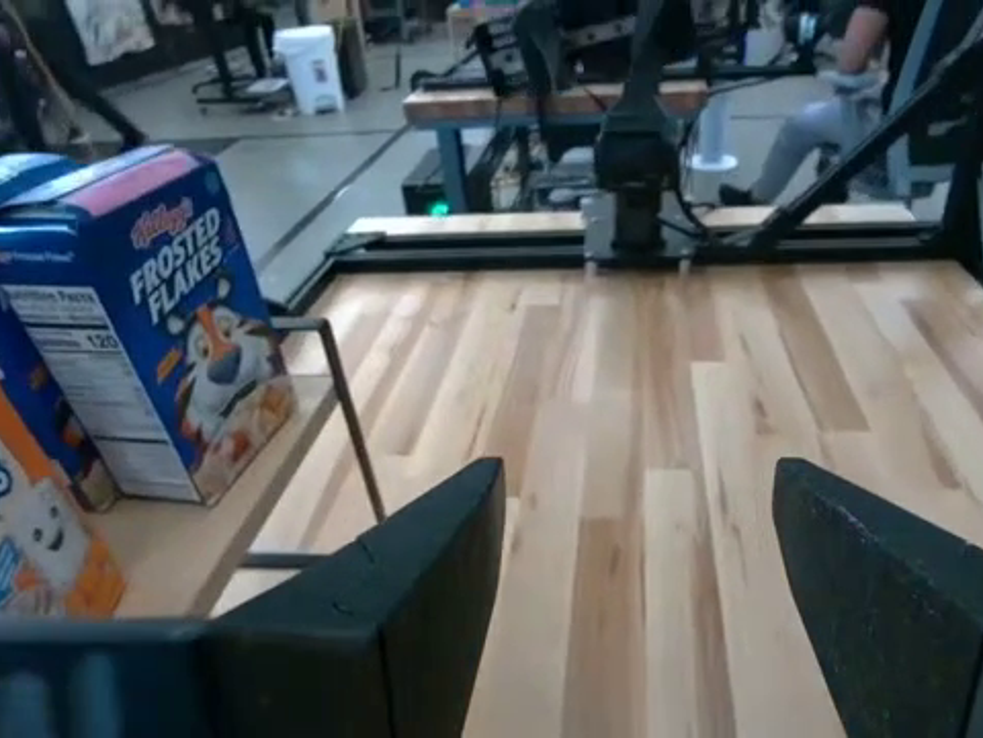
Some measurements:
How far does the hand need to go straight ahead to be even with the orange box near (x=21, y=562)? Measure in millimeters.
About 62 millimeters

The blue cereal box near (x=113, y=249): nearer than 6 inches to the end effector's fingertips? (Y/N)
N

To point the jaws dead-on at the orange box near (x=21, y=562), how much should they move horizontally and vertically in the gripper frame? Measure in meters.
Left by 0.173 meters and down by 0.060 meters

